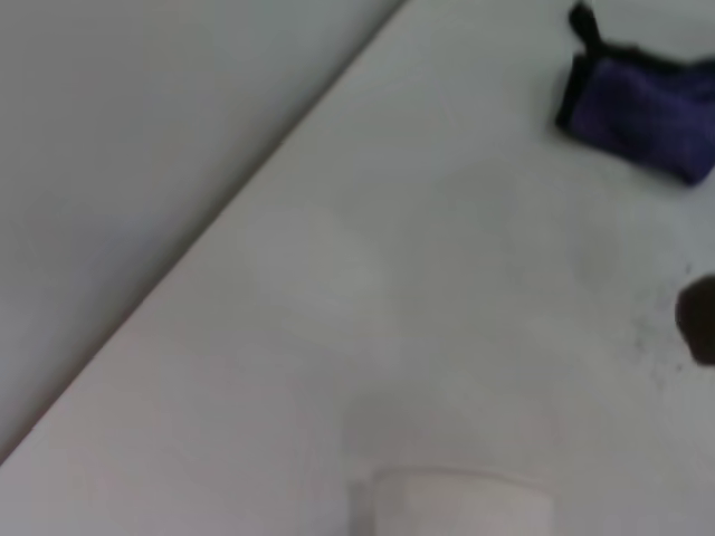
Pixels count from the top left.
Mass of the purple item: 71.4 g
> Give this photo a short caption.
Sparse pale surface with scattered items
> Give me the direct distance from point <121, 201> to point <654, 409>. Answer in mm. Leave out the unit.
299
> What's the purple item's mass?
The purple item has a mass of 71.4 g.
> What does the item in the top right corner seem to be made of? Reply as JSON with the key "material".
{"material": "fabric"}
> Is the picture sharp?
No, it's quite blurry.
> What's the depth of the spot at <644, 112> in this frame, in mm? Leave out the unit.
435
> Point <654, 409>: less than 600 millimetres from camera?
Yes
